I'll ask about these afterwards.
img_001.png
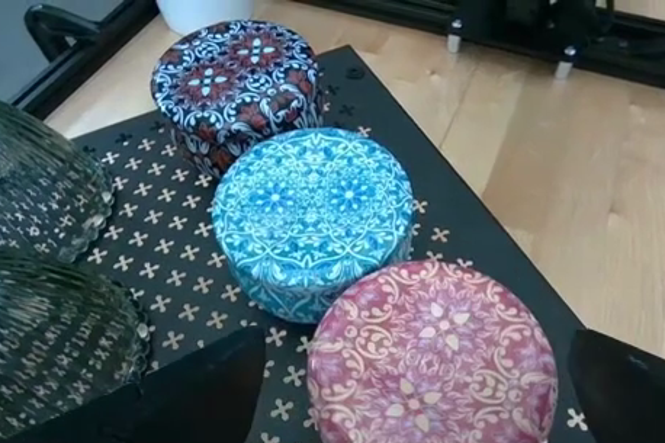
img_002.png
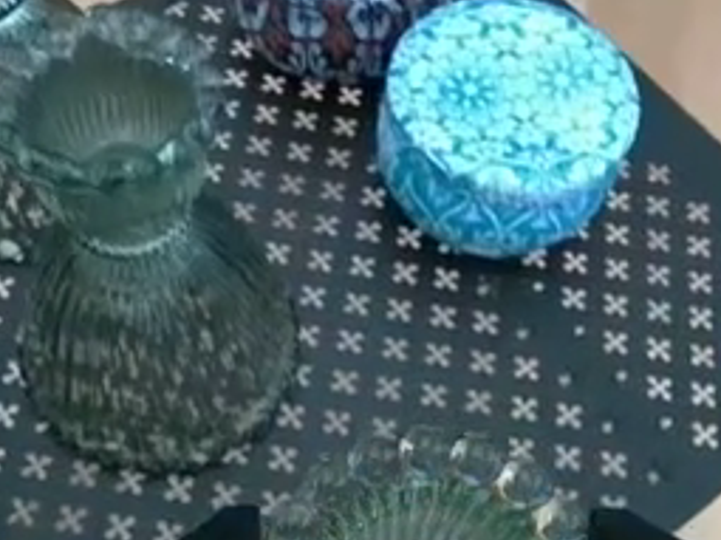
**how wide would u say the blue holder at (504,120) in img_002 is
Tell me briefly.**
Approximately 6.0 cm.

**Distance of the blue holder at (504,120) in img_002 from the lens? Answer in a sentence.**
It's about 21.6 cm away.

